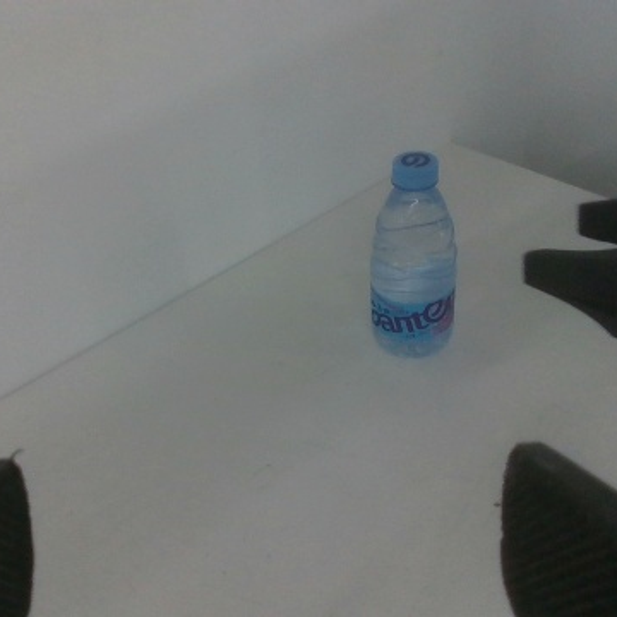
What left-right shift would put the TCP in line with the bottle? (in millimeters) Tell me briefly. Around 119 mm right.
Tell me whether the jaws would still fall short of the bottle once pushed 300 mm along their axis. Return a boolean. true
